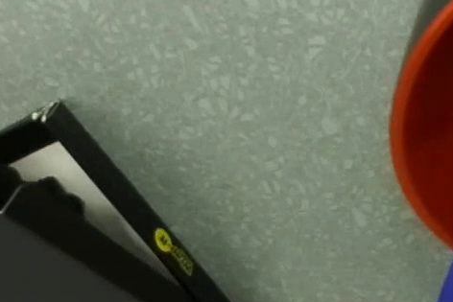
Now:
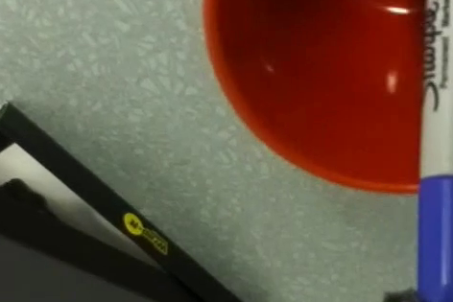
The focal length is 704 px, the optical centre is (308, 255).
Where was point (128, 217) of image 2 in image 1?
[158, 232]
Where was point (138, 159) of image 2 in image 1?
[179, 176]
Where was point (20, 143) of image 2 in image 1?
[63, 142]
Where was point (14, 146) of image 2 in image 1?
[57, 144]
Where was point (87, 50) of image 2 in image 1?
[151, 62]
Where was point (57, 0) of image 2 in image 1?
[130, 8]
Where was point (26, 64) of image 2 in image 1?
[86, 66]
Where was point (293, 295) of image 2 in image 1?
out of view
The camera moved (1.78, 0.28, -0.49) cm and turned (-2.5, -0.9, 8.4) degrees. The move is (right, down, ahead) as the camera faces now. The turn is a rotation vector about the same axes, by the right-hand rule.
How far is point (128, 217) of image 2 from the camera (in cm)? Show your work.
Same point in image 1: (158, 232)
Lens distortion: small
With the camera's turn undone = (158, 232) rotated by (2.5, 0.9, -8.4) degrees = (165, 223)
Parallax in x = 165 - 128 = 37 px
Pixels from centre = 165 - 308 = -143 px
Depth = (focal length * move right - pixels from centre * move ahead) / parallax = (704 * 1.78 - (-143) * (-0.49)) / 37 = (1253.12 - 70.07) / 37 = 1183.05 / 37 = 32.0 cm
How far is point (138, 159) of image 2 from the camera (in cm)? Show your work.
Same point in image 1: (179, 176)
Lens distortion: small
With the camera's turn undone = (179, 176) rotated by (2.5, 0.9, -8.4) degrees = (177, 164)
Parallax in x = 177 - 138 = 39 px
Pixels from centre = 177 - 308 = -131 px
Depth = (focal length * move right - pixels from centre * move ahead) / parallax = (704 * 1.78 - (-131) * (-0.49)) / 39 = (1253.12 - 64.19) / 39 = 1188.93 / 39 = 30.5 cm
